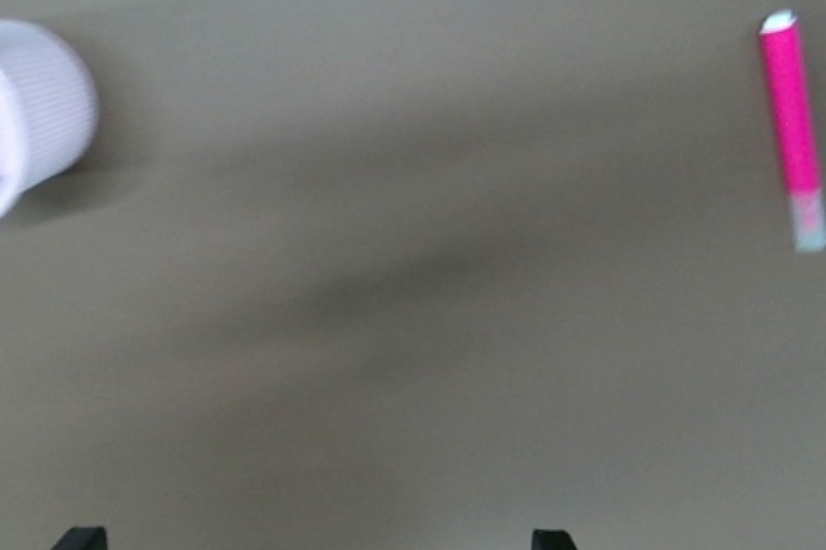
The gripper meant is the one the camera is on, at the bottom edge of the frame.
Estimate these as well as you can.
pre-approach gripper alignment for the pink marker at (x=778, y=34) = 21.9 cm right, then 16.6 cm up
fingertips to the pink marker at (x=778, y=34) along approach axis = 21.2 cm
